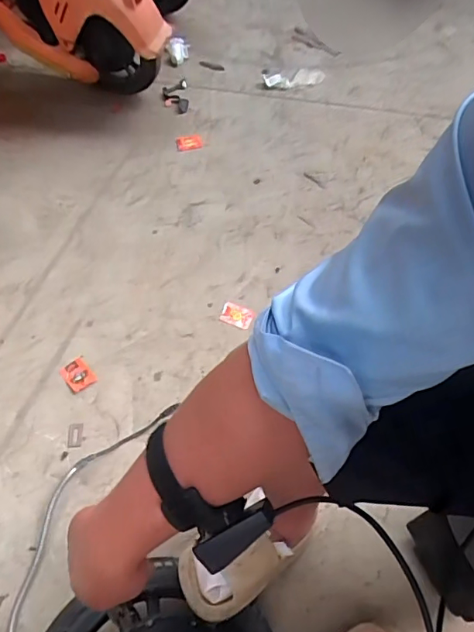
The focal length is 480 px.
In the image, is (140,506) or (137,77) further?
(137,77)

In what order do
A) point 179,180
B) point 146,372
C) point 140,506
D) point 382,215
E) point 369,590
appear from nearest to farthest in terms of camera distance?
point 382,215 → point 140,506 → point 369,590 → point 146,372 → point 179,180

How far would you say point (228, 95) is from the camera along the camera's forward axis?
1.50 m

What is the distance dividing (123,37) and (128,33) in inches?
1.27

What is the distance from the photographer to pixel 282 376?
1.011 ft

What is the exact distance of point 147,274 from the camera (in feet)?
3.67

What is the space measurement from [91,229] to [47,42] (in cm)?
44.8

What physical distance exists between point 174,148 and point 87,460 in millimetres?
863

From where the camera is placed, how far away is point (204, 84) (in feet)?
4.98

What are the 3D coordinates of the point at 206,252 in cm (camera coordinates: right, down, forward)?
(-7.4, -15.4, 114.4)

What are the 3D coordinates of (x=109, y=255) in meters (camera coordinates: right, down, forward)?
(-0.300, -0.142, 1.121)

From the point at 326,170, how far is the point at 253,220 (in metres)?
0.29

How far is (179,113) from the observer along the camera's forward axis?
140.7 centimetres

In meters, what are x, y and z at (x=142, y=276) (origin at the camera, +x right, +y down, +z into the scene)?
(-0.222, -0.092, 1.114)

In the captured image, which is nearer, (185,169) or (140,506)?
(140,506)

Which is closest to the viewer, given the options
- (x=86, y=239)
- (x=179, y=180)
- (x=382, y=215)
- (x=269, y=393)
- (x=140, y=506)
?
(x=382, y=215)

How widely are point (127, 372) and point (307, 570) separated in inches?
19.84

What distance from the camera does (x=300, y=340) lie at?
1.038 ft

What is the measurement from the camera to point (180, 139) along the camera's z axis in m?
1.33

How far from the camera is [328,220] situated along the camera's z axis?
123.7 centimetres

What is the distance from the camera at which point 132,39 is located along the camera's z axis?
3.593ft

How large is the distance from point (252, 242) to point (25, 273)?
0.54 m

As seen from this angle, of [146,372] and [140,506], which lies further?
[146,372]
